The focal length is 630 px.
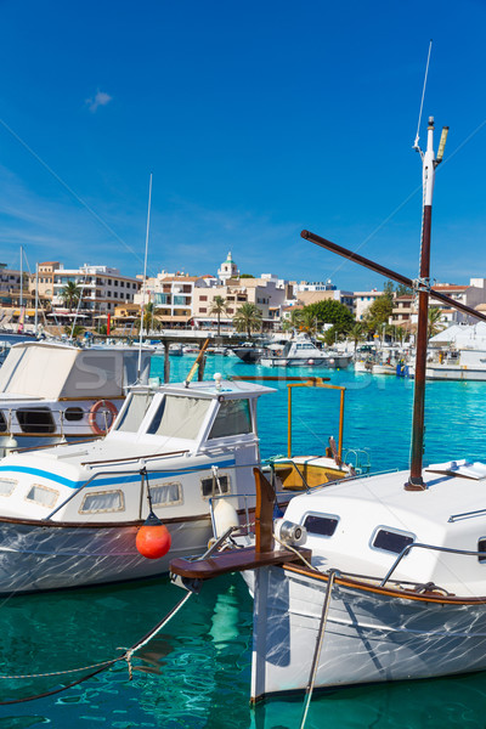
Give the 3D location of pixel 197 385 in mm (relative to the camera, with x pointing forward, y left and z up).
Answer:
(13391, 966, -451)

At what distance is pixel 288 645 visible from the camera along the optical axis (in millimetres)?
7758

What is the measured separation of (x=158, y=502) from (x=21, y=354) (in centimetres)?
954

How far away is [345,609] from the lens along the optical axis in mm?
7605

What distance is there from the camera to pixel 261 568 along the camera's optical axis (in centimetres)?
760

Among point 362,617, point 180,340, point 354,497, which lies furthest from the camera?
point 180,340

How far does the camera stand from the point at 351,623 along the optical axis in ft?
25.2

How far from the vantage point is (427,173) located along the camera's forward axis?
10258 mm

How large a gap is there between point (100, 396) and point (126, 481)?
25.3 ft

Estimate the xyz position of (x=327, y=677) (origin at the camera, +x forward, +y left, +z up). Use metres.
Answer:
(7.93, -1.06, -3.93)

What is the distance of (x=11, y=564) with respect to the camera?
33.5 feet

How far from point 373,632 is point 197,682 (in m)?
2.54

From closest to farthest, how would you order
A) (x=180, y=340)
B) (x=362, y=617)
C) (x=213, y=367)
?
(x=362, y=617) → (x=180, y=340) → (x=213, y=367)

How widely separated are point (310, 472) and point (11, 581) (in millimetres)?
7190

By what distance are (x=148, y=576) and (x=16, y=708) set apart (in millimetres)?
3733

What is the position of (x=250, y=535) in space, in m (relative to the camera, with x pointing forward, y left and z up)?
(9.44, -0.12, -2.55)

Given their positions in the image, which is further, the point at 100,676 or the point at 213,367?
the point at 213,367

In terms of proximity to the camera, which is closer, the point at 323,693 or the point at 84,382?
the point at 323,693

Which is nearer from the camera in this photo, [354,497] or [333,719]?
[333,719]

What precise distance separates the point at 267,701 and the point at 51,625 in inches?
151

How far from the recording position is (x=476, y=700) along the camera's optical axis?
8219mm

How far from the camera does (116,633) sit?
971 cm

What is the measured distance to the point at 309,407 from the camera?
40.9 m
